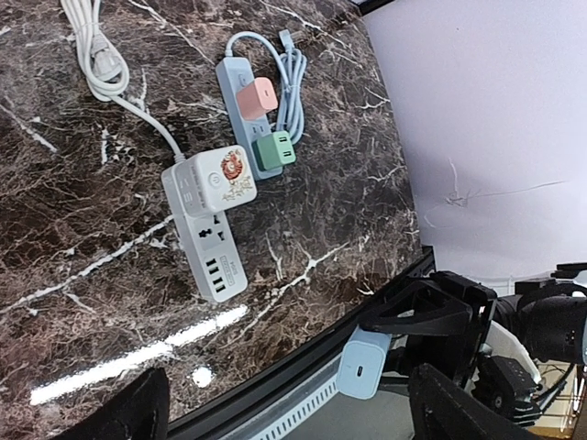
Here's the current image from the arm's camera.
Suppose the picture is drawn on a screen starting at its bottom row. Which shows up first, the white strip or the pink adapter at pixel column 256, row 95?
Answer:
the white strip
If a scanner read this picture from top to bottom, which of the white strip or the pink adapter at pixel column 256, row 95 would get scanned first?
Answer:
the pink adapter
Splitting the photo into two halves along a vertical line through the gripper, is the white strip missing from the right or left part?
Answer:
right
